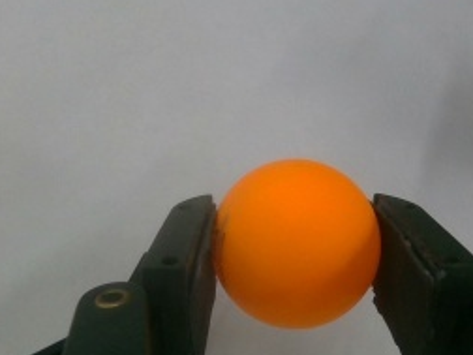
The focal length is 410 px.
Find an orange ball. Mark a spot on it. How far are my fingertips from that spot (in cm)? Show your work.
Where the fingertips would meet: pixel (290, 226), depth ≈ 11.2 cm
Orange ball: pixel (299, 235), depth ≈ 7.3 cm
Ahead = object depth - fingertip depth = 7.3 - 11.2 = -3.9 cm
Right of the fingertips ≈ -0.2 cm
Down from the fingertips ≈ -0.1 cm
Distance = sqrt(ahead^2 + right^2 + down^2) = sqrt((-3.9)^2 + (-0.2)^2 + (-0.1)^2) = 3.9 cm
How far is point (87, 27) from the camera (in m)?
0.198
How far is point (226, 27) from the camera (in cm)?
22.7
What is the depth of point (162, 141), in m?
0.173
